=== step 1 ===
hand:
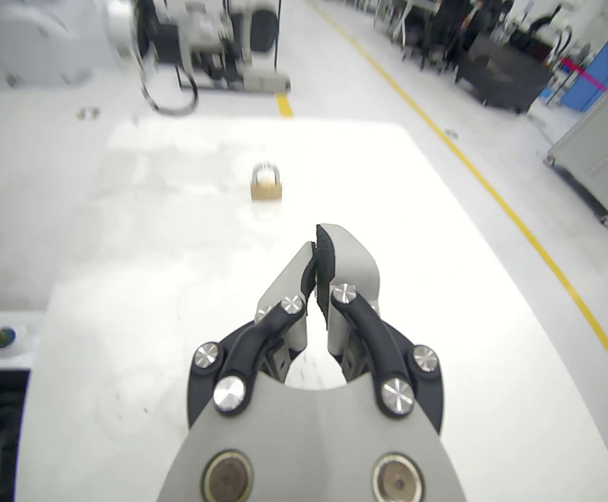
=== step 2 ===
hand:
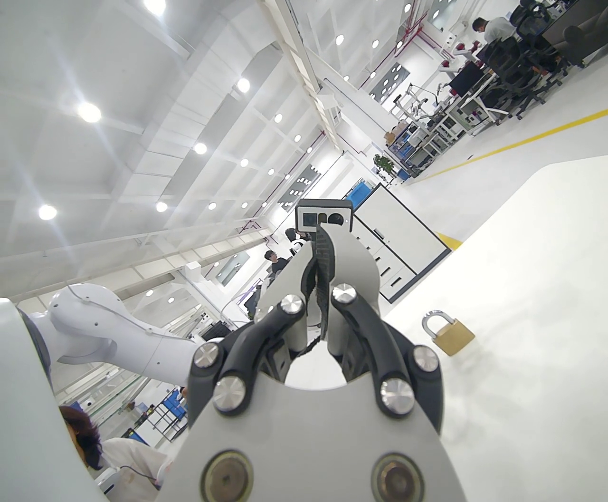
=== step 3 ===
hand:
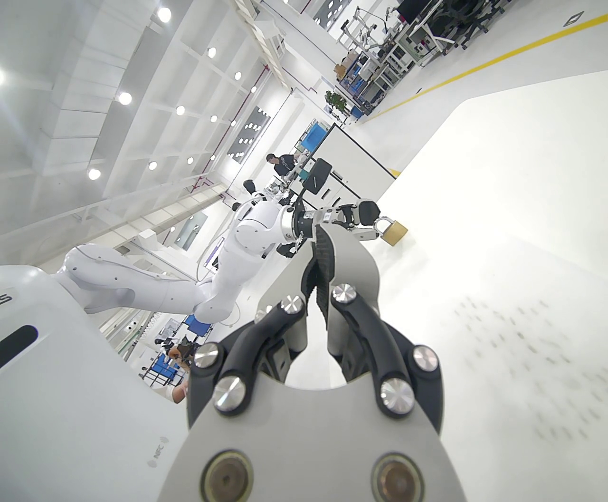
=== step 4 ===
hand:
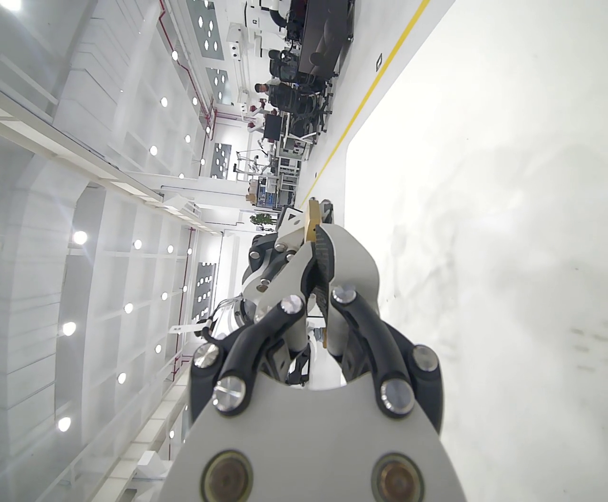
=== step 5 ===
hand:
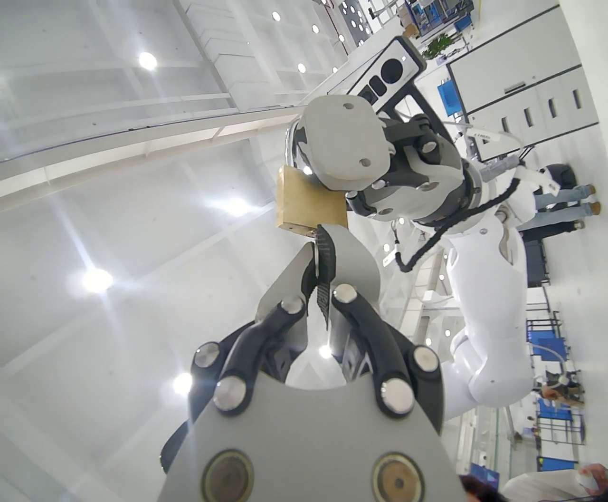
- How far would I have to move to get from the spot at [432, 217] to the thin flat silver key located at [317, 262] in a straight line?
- 13.3 cm.
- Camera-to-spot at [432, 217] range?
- 19.5 cm.
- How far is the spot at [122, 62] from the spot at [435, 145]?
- 417.4 cm.
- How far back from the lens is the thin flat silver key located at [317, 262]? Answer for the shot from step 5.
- 11.7 cm.
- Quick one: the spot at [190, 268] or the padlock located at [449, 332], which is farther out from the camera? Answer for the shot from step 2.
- The spot at [190, 268].
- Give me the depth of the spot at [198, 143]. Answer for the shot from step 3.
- 522.0 cm.
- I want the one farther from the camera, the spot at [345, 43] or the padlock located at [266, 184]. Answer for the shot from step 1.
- The spot at [345, 43].
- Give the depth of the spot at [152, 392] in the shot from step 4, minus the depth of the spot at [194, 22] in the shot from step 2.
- 194.7 cm.
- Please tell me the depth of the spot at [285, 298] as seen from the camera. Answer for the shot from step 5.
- 8.6 cm.
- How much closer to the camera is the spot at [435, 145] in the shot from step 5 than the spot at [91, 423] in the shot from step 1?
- 3.9 cm.
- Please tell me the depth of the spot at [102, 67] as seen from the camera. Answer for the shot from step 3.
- 248.2 cm.
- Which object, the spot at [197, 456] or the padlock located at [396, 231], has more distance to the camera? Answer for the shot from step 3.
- The padlock located at [396, 231].
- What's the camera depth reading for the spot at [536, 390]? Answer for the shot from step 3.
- 15.1 cm.
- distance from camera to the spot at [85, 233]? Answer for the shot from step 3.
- 380.3 cm.
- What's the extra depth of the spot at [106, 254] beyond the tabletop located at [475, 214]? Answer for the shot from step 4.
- 325.8 cm.
